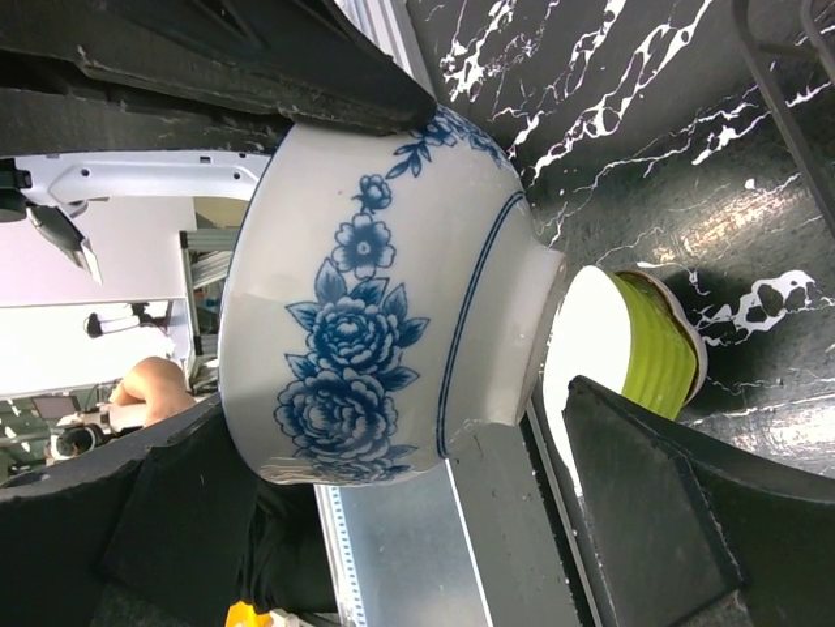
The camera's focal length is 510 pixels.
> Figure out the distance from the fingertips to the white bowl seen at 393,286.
2.2 inches.
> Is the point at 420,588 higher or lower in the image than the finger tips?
Lower.
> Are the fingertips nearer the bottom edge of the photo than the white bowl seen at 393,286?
Yes.
